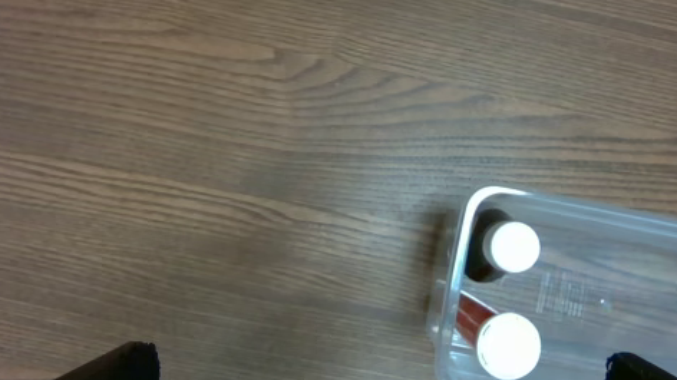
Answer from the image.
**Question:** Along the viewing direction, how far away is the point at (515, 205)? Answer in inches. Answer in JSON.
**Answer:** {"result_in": 12.0}

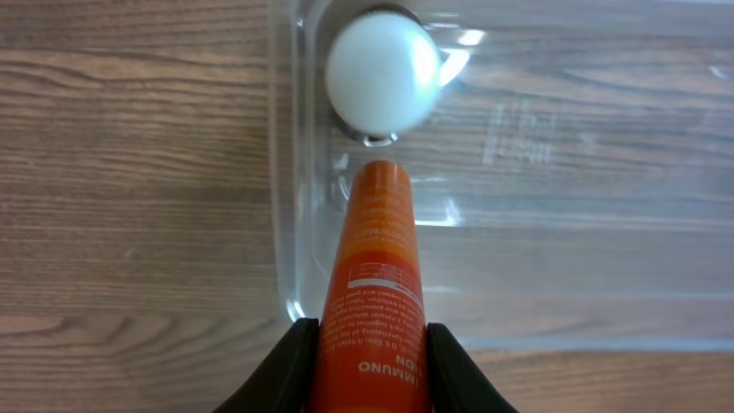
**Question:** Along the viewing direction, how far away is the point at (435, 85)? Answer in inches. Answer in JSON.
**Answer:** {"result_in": 3.7}

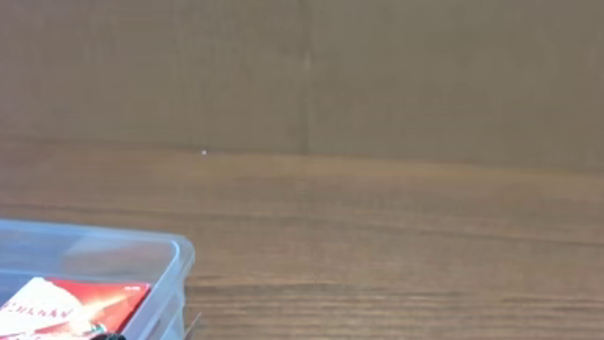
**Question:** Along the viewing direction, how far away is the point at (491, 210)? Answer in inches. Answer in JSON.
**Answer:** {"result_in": 19.8}

